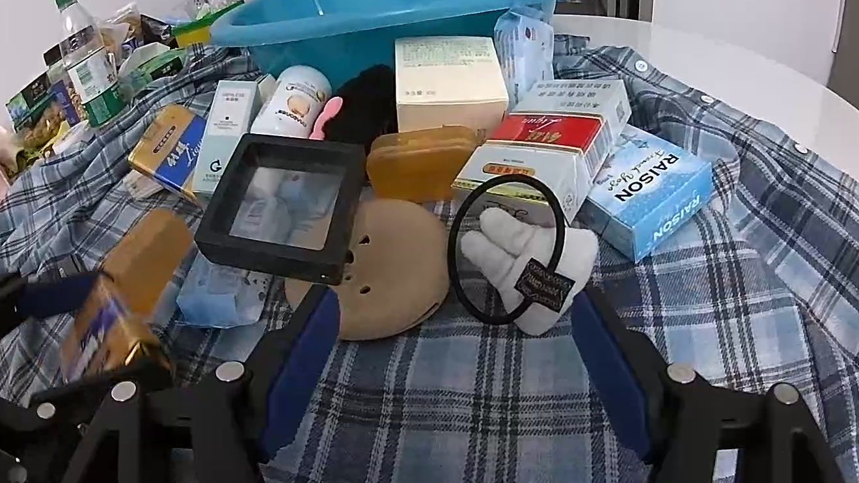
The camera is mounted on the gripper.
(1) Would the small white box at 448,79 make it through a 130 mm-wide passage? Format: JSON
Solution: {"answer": true}
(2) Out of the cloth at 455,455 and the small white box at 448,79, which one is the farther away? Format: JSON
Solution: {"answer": "small white box"}
